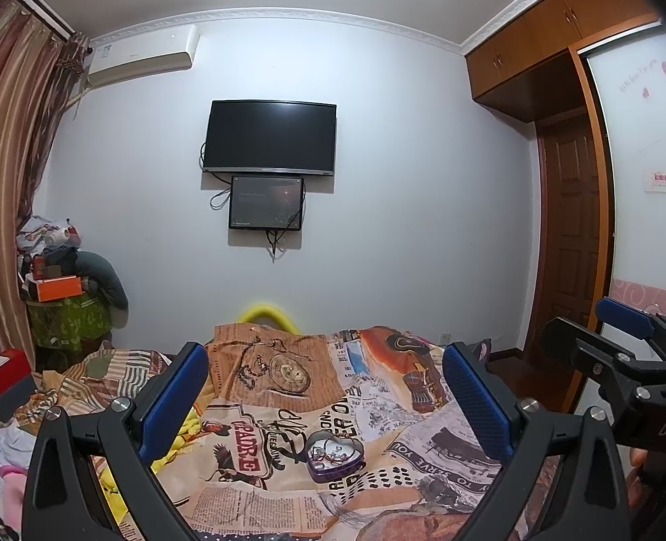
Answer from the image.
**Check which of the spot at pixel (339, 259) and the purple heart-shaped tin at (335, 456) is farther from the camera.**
The spot at pixel (339, 259).

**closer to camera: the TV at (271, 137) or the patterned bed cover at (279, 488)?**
The patterned bed cover.

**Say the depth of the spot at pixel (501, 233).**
About 6.0 feet.

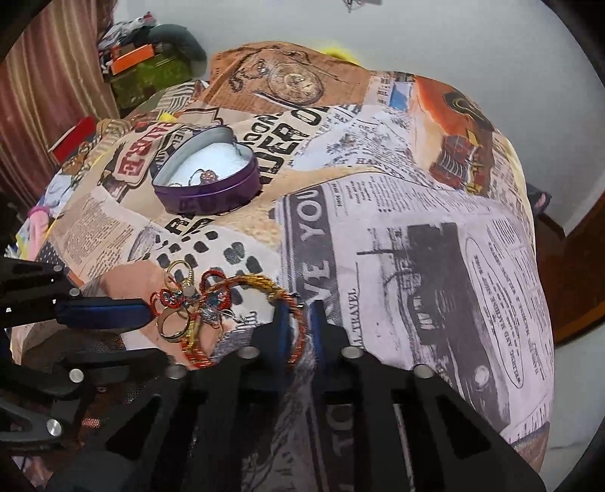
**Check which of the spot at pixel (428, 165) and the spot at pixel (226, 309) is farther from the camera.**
The spot at pixel (428, 165).

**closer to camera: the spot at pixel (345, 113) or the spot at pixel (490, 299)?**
The spot at pixel (490, 299).

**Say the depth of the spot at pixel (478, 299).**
About 0.4 feet.

